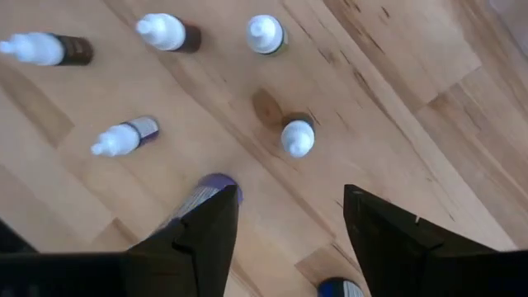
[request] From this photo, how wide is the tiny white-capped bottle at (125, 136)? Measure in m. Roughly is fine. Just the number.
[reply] 0.02
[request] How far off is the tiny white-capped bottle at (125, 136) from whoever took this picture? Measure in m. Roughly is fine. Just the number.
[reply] 0.16
